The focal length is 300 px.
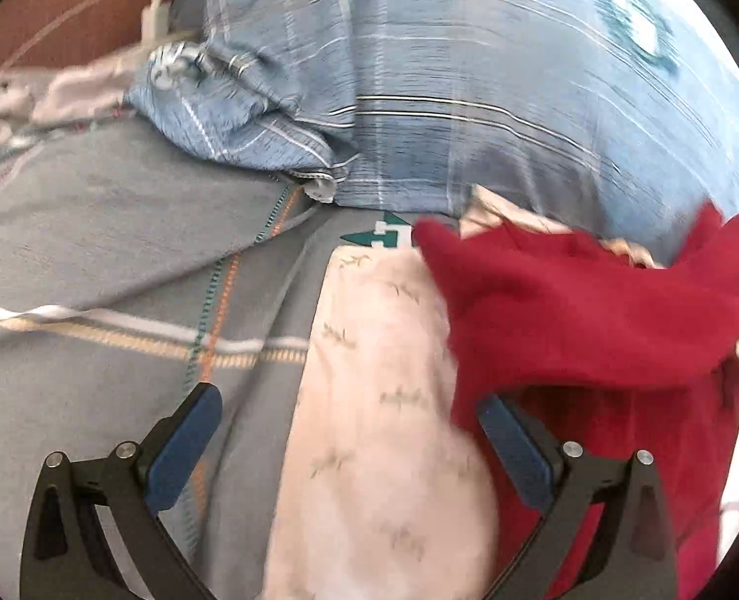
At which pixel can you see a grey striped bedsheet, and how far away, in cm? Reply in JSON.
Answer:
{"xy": [107, 250], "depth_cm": 10.6}

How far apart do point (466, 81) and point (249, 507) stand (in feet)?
1.148

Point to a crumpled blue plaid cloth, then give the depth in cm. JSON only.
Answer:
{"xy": [246, 117], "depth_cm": 18.8}

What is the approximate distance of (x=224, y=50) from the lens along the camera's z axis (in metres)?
0.174

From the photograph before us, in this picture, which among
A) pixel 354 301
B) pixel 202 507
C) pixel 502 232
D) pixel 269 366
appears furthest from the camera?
pixel 502 232

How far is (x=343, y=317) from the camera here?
7.47 inches

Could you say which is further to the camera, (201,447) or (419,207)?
(419,207)

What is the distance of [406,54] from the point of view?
208 mm

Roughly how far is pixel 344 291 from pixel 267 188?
0.099 m

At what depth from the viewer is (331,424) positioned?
147 millimetres

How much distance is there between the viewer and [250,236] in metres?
0.181

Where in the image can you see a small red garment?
(584, 310)

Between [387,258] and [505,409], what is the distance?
0.160 meters

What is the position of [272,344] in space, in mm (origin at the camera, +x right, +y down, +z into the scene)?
(-60, 28, 181)

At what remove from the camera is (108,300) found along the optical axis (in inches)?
3.94

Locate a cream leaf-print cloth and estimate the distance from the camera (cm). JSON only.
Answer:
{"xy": [379, 417], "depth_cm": 14.9}

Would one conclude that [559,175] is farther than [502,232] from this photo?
Yes

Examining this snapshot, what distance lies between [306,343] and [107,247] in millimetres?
130

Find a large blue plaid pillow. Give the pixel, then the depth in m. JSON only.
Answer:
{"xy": [486, 87], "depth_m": 0.211}

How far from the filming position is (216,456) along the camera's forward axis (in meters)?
0.129

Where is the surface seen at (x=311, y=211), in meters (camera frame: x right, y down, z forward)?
(-0.049, -0.075, 0.247)

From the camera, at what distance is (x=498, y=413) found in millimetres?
91
